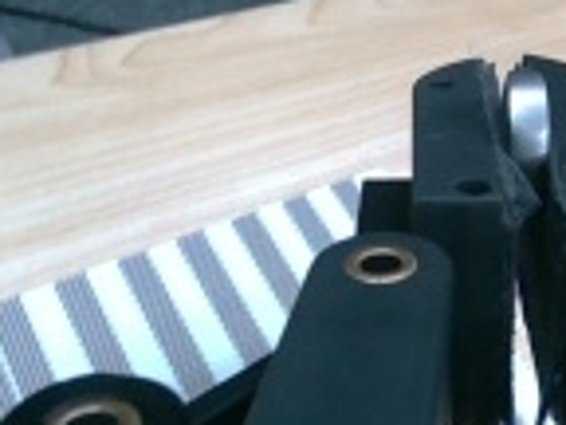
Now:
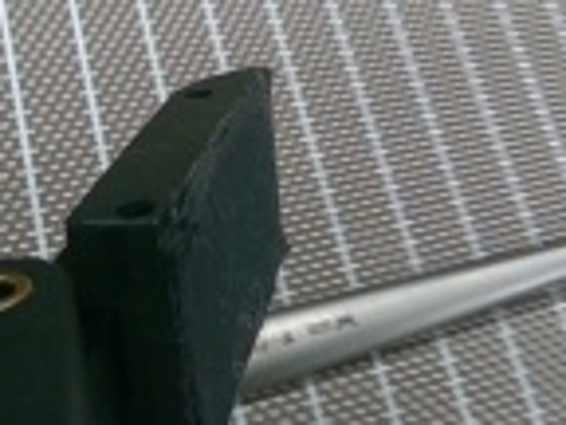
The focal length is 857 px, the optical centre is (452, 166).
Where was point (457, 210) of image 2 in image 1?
out of view
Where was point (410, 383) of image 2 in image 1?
out of view
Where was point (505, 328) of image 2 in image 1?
out of view
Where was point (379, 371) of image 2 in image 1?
out of view
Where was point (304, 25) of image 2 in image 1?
out of view
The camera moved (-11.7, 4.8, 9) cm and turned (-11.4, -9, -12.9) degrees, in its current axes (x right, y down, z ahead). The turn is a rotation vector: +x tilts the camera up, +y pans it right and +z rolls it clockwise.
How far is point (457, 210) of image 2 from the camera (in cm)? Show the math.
Match in image 1: out of view, so can't triangulate
Depth by eye ≈ 17.3 cm
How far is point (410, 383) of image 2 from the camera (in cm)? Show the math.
Match in image 1: out of view, so can't triangulate
Depth by eye ≈ 15.7 cm
